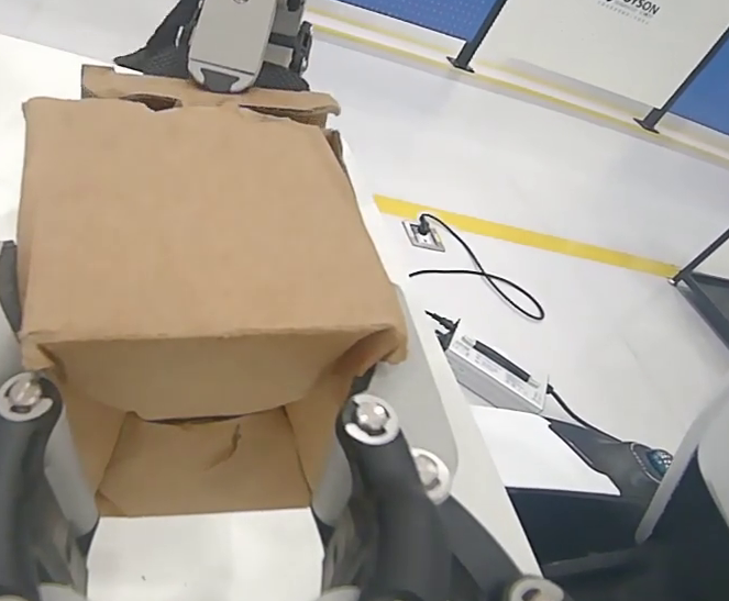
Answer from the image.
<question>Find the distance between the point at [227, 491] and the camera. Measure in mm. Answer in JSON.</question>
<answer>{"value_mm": 124}</answer>
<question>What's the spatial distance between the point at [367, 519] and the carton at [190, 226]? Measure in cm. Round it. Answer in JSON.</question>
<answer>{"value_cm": 6}</answer>
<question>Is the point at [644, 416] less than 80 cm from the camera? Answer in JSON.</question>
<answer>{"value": false}</answer>
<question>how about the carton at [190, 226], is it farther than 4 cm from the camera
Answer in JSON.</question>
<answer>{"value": true}</answer>
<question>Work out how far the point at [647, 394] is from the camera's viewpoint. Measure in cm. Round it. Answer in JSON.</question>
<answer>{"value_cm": 175}</answer>
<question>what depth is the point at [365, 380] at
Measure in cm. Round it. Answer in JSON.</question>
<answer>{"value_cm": 11}</answer>
